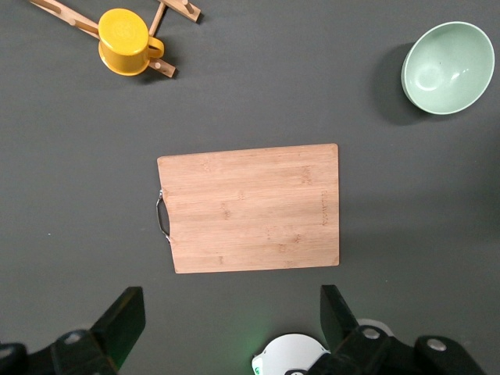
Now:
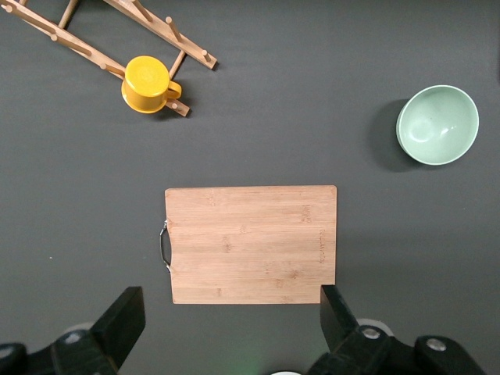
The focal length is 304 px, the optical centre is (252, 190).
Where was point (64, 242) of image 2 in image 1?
[60, 218]
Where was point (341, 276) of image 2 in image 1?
[345, 238]
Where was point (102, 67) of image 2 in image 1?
[72, 24]
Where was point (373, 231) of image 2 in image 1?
[377, 190]
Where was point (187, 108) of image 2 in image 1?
[173, 68]
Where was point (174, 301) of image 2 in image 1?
[177, 271]
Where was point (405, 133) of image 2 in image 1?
[411, 81]
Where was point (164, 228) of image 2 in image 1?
[160, 198]
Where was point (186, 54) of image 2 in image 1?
[166, 6]
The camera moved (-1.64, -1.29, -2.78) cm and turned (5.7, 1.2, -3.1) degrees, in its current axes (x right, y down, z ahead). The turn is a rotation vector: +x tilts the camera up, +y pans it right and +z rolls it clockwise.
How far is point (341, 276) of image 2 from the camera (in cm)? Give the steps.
In image 1: (345, 238)
Lens distortion: small
Corrected for the turn = (345, 238) rotated by (-5.7, -1.2, 3.1) degrees = (336, 274)
Disparity in x = 336 - 341 = -5 px, too small to triangulate
Depth ≈ 61.1 cm
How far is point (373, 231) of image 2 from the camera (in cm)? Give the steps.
In image 1: (377, 190)
Lens distortion: small
Corrected for the turn = (377, 190) rotated by (-5.7, -1.2, 3.1) degrees = (369, 227)
Disparity in x = 369 - 373 = -4 px, too small to triangulate
Depth ≈ 59.6 cm
